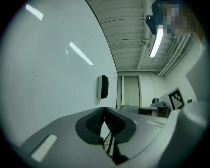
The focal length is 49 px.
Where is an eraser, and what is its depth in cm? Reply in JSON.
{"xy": [103, 87], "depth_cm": 21.5}
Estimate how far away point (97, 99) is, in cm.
22.1
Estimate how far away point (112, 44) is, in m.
1.25
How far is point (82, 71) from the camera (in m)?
0.14
